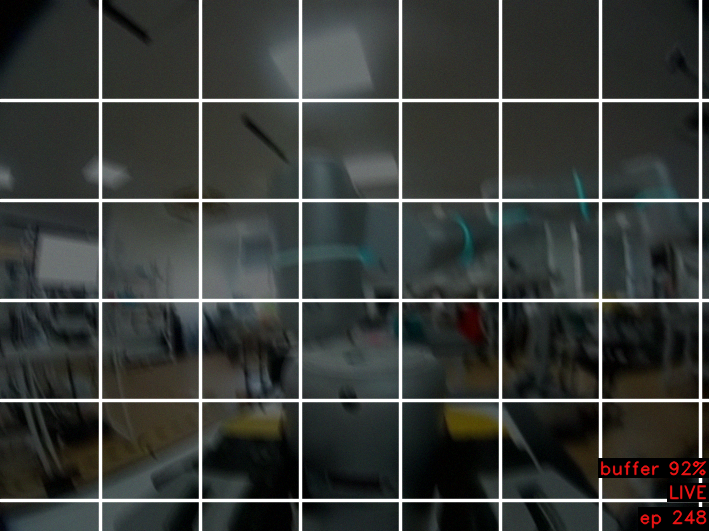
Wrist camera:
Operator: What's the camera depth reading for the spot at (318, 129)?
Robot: About 243 cm.
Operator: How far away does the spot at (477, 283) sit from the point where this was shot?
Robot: About 150 cm.
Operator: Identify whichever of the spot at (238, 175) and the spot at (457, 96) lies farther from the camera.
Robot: The spot at (238, 175).
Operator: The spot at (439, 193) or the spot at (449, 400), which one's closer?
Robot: The spot at (449, 400).
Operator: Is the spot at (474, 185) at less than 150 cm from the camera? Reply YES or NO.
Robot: NO.
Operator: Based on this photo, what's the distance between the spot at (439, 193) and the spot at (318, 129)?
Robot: About 210 cm.
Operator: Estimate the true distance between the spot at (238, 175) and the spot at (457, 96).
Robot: About 268 cm.
